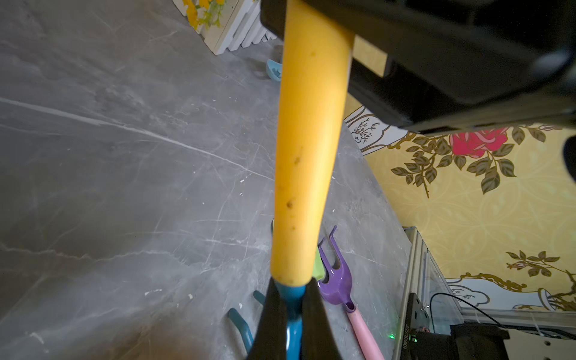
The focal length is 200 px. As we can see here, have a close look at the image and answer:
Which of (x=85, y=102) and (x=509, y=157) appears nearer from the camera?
(x=85, y=102)

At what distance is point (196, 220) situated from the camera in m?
0.211

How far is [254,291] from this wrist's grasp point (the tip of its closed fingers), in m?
0.153

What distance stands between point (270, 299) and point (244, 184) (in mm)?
197

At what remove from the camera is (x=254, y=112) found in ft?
1.073

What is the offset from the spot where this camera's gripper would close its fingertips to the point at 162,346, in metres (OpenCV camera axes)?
(-0.102, 0.079, 0.066)

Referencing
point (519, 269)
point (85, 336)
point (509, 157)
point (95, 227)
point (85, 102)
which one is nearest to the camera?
point (85, 336)

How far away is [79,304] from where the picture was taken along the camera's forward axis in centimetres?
14.1

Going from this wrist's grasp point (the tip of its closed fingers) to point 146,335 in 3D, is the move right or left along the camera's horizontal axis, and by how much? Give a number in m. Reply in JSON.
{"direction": "left", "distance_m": 0.112}

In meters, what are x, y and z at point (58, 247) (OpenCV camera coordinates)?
(-0.166, 0.049, 0.144)

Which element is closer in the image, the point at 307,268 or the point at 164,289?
the point at 307,268

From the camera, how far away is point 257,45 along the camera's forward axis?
1.309 feet

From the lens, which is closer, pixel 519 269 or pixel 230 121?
pixel 230 121

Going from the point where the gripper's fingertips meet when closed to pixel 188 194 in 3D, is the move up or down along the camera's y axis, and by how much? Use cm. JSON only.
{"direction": "up", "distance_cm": 3.0}

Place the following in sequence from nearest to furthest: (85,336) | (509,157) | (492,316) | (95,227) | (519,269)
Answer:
(85,336)
(95,227)
(509,157)
(519,269)
(492,316)

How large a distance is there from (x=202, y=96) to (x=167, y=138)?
8.2 cm

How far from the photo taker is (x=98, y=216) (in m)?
0.163

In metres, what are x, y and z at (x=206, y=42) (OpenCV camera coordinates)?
(-0.126, -0.189, 0.308)

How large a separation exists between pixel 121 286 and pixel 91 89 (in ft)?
0.560

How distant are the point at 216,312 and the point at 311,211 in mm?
185

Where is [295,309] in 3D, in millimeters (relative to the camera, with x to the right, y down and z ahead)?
(3, 49, 77)

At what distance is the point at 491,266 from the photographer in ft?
1.791

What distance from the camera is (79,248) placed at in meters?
0.150

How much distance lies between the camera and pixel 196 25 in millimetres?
242

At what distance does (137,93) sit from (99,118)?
0.047m

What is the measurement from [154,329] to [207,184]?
128 mm

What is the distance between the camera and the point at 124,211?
17.5 centimetres
